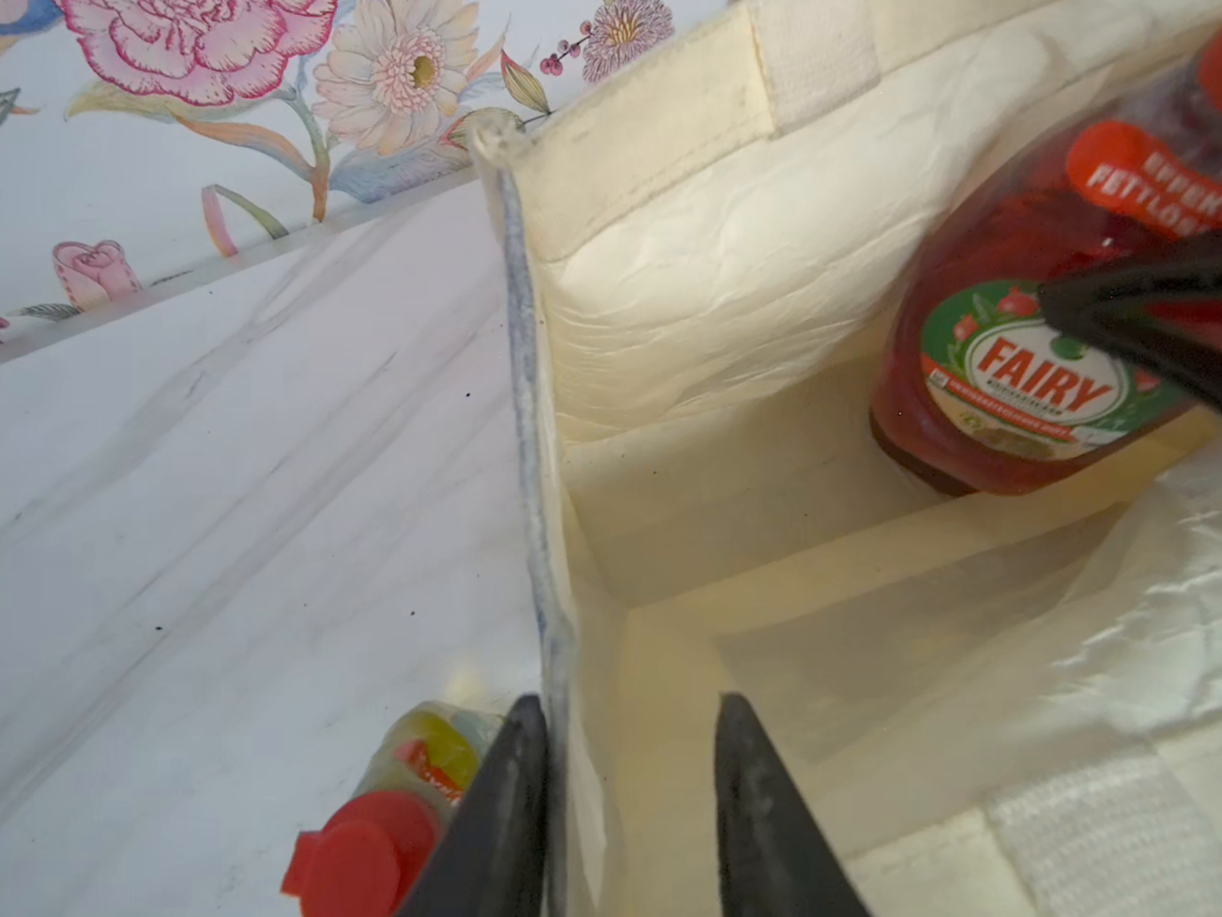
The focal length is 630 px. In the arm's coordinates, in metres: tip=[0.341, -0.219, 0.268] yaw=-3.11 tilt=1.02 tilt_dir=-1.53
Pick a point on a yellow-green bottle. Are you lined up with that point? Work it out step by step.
Yellow-green bottle: pixel (355, 871)
Spot straight below the gripper: (645, 776)
Offset right in the picture ≈ -0.061 m
Offset up in the picture ≈ -0.020 m
Picture right, in the arm's axes = (cos(yaw), sin(yaw)) = (cos(-3.11), sin(-3.11)) = (-1.000, -0.032)
Picture up, in the arm's axes = (-sin(yaw), cos(yaw)) = (0.032, -1.000)
Move = offset right × picture right + offset up × picture up = -0.061 × (-1.000, -0.032) + (-0.020) × (0.032, -1.000) = (0.060, 0.022) m
Goal = tip + move = (0.341, -0.219) + (0.060, 0.022) = (0.401, -0.197) m
Distance to move = √(0.060² + 0.022²) = 0.064 m
Lined up (within 0.02 m)? 0.064 ≥ 0.02, so no
